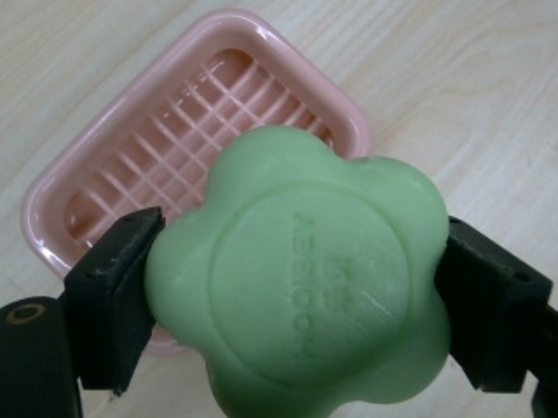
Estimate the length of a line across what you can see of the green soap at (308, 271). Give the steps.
Actual size: about 5.6 cm
Edge pixels: (147, 271), (433, 271)
Apparent size = 433 - 147 = 286 px
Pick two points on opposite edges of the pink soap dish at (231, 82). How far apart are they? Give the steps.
Actual size: about 11.9 cm
Edge pixels: (30, 188), (319, 71)
Apparent size = sqrt((319 - 30)^2 + (188 - 71)^2) = 312 px
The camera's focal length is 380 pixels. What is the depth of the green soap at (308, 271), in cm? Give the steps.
Depth = focal length * actual size / apparent size = 380 * 5.6 / 286 = 7.4 cm
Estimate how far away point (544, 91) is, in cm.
17.7
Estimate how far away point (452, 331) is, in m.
0.079
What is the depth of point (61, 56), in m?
0.175
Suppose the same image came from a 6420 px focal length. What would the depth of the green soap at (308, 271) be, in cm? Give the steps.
Depth = focal length * actual size / apparent size = 6420 * 5.6 / 286 = 125.7 cm
